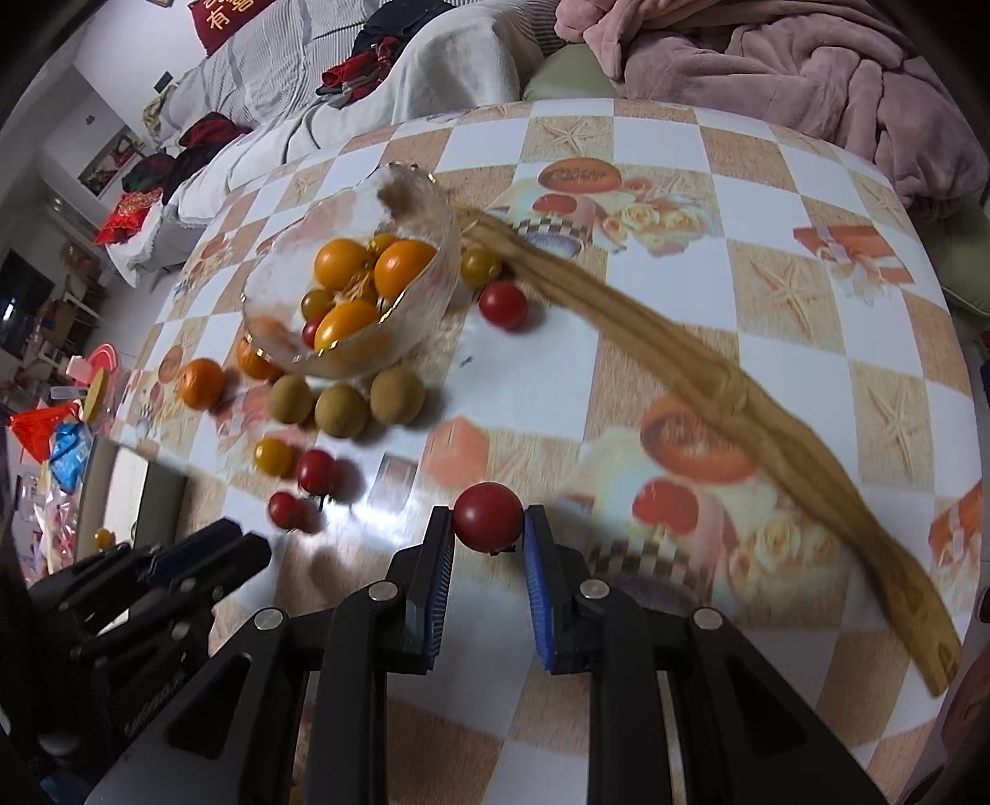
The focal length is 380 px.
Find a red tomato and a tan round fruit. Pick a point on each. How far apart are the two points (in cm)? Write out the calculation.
Red tomato: pixel (503, 303), depth ≈ 16.3 cm
Tan round fruit: pixel (396, 389), depth ≈ 15.7 cm
Difference in the image plane ≈ 6.0 cm
Depth difference = 16.3 − 15.7 = 0.6 cm
Total distance = √(difference in the image plane² + depth difference²) = √(6.0² + 0.6²) = 6.0 cm
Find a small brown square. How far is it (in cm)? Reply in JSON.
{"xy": [747, 158], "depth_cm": 16.7}
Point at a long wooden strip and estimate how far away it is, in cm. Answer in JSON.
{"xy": [727, 398], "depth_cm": 12.7}
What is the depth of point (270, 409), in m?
0.180
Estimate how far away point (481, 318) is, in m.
0.183
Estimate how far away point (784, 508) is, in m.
0.114
